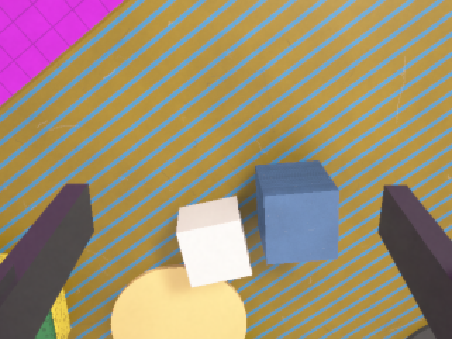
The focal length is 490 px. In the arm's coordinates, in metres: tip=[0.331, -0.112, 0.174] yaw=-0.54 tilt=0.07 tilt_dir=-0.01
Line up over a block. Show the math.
Block: pixel (297, 211)
Spot straight below the gripper: (218, 80)
Gap right in the image ~ 0.041 m
Gap up in the image ~ -0.063 m
Image right, in the arm's axes = (cos(yaw), sin(yaw)) = (cos(-0.54), sin(-0.54)) = (0.858, -0.514)
Image up, in the arm's axes = (-sin(yaw), cos(yaw)) = (0.514, 0.858)
Move = gap right * image right + gap up * image up = 0.041 * (0.858, -0.514) + (-0.063) * (0.514, 0.858) = (0.003, -0.075) m
Goal = tip + move = (0.331, -0.112) + (0.003, -0.075) = (0.334, -0.187) m
Length of the move = sqrt(0.003**2 + (-0.075)**2) = 0.075 m
Lined up to begin with (within 0.02 m)? 0.075 >= 0.02, so no
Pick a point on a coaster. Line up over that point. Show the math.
Coaster: pixel (178, 324)
Spot straight below the gripper: (218, 80)
Gap right in the image ~ -0.030 m
Gap up in the image ~ -0.170 m
Image right, in the arm's axes = (cos(yaw), sin(yaw)) = (cos(-0.54), sin(-0.54)) = (0.858, -0.514)
Image up, in the arm's axes = (-sin(yaw), cos(yaw)) = (0.514, 0.858)
Move = gap right * image right + gap up * image up = -0.030 * (0.858, -0.514) + (-0.170) * (0.514, 0.858) = (-0.113, -0.130) m
Goal = tip + move = (0.331, -0.112) + (-0.113, -0.130) = (0.218, -0.242) m
Length of the move = sqrt((-0.113)**2 + (-0.130)**2) = 0.172 m
Lined up to begin with (within 0.02 m)? 0.172 >= 0.02, so no
